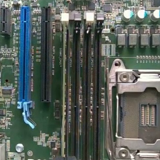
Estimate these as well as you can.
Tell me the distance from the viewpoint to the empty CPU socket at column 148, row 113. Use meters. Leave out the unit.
0.199
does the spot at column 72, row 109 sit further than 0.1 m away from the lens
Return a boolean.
true
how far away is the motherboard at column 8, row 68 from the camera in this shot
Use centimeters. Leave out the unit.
19.9
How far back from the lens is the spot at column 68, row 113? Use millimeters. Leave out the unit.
197
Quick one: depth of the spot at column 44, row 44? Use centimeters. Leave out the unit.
19.5
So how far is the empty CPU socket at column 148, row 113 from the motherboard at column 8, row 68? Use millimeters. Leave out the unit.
142
